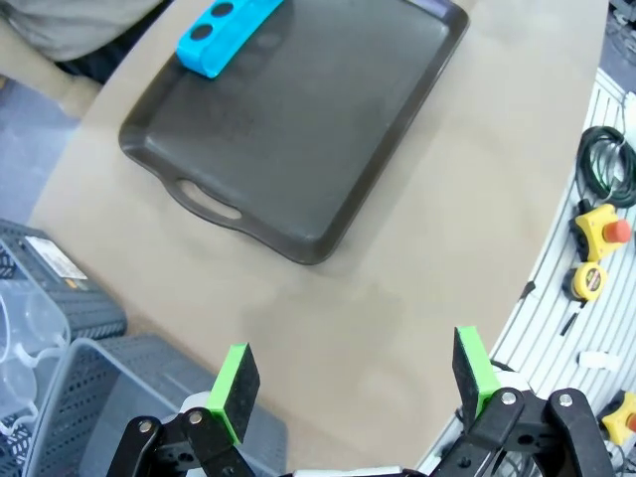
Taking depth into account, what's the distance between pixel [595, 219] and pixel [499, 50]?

30.9 cm.

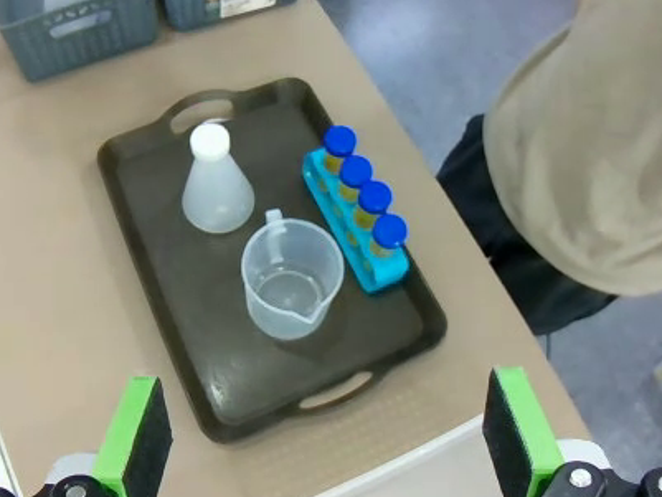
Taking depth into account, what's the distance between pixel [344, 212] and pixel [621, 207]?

31.6 cm.

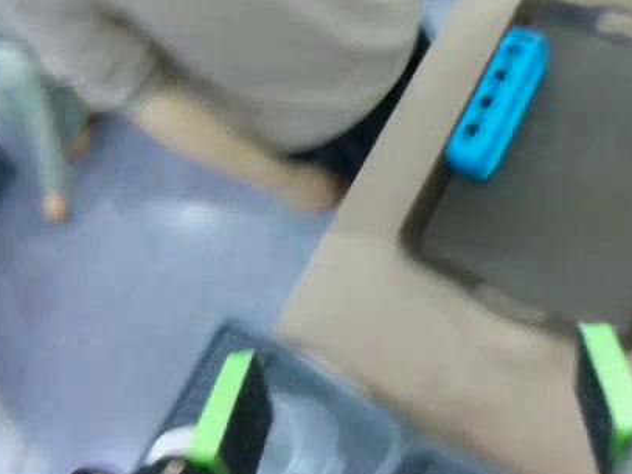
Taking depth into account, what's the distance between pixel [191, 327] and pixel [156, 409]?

31.4 cm.

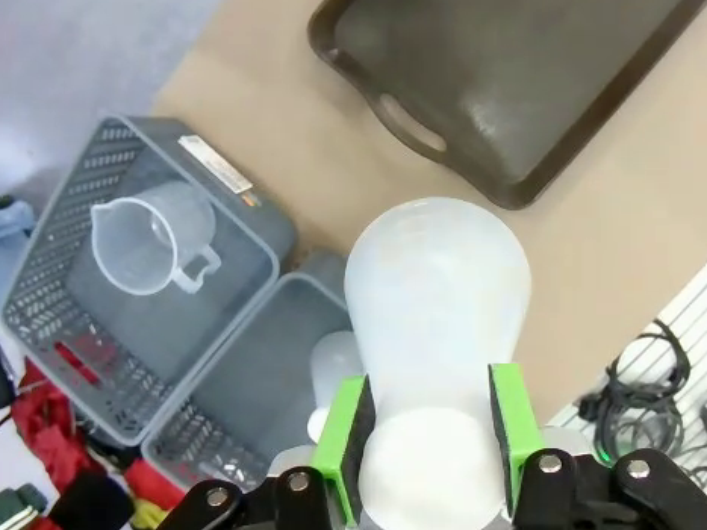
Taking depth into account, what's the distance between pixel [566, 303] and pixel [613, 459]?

34.1 cm.

